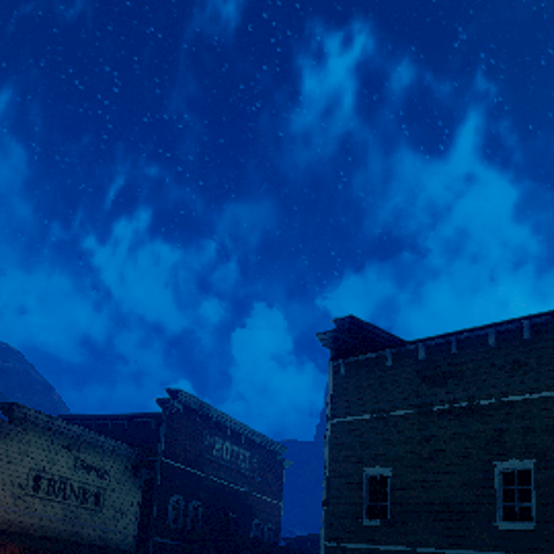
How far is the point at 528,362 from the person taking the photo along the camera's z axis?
61.4 ft

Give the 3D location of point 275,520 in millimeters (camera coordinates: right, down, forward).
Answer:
(-46, 16706, 43991)

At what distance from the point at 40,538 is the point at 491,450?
1591cm

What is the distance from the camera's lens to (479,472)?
18.3 m

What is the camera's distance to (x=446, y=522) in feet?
60.0

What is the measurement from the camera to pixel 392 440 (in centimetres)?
2041

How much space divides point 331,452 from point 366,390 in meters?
2.30

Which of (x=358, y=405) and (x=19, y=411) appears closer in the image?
(x=358, y=405)

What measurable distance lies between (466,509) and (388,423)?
3.53 m

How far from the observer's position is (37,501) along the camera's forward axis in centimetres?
2365

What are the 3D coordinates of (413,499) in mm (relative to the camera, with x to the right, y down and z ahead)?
(3811, 6428, 19180)

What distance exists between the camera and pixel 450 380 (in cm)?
1995

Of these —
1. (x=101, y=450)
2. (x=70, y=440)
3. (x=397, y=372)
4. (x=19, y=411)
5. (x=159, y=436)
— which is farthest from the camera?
(x=159, y=436)

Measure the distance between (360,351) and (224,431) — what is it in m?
18.9

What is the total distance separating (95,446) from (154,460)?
5.58 m

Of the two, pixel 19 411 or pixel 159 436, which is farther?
pixel 159 436

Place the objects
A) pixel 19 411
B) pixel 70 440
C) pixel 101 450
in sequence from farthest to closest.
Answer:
1. pixel 101 450
2. pixel 70 440
3. pixel 19 411

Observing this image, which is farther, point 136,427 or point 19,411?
point 136,427

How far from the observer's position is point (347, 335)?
77.1ft

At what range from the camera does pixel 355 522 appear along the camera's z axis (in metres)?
20.1

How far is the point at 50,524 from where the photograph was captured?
78.9 feet

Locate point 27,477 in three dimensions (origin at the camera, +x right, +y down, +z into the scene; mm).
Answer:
(-9564, 7710, 23354)

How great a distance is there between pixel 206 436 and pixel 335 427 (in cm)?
1639
